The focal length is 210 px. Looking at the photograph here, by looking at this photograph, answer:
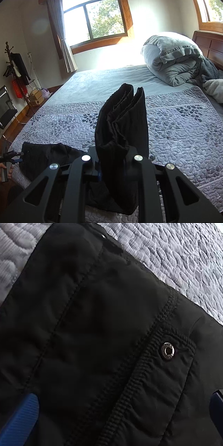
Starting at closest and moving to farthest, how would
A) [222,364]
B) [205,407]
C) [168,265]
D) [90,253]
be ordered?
[90,253]
[205,407]
[222,364]
[168,265]

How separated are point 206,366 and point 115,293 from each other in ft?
0.326

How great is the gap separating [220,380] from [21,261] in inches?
7.73

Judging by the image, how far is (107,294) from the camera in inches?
5.01

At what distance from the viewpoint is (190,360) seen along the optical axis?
15.2 cm

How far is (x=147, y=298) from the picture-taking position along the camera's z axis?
0.465 feet

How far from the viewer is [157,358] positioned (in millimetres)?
137

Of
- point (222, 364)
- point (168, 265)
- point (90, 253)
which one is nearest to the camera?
point (90, 253)

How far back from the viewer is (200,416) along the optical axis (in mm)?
151

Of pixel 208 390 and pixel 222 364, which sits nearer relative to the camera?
pixel 208 390

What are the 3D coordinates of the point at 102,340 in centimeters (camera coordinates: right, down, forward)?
(-0.5, 0.4, 12.3)

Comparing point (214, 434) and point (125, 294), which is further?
point (214, 434)

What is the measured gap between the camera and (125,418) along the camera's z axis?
0.388 feet

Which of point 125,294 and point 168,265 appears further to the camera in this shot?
point 168,265

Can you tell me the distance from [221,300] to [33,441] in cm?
36.8

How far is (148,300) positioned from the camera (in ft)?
0.464

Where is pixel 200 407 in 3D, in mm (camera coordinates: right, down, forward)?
(70, 58, 152)

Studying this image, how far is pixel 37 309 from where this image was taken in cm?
10.9

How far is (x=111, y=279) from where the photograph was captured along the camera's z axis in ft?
0.428

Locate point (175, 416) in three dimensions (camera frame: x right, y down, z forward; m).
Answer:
(0.044, 0.057, 0.136)

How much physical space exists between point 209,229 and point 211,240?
73 millimetres

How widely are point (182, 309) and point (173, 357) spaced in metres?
0.041

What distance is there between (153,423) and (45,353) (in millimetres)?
79
